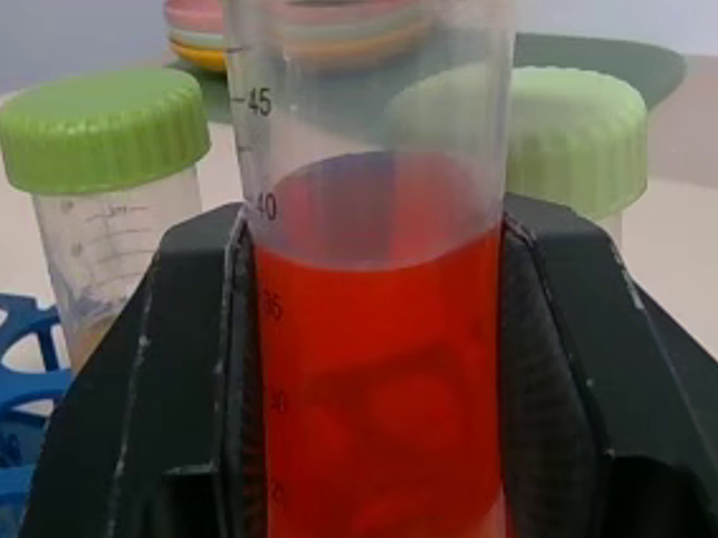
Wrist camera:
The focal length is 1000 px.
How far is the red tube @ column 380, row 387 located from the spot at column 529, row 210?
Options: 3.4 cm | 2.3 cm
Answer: 2.3 cm
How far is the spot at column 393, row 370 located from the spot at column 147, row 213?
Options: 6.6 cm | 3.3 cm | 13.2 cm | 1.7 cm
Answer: 6.6 cm
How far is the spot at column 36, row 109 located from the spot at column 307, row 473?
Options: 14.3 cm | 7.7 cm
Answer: 7.7 cm
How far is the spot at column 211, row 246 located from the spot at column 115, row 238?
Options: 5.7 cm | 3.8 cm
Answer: 5.7 cm
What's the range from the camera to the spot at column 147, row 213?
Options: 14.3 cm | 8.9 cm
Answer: 14.3 cm
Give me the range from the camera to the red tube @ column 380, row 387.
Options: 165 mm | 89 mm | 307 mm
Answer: 89 mm
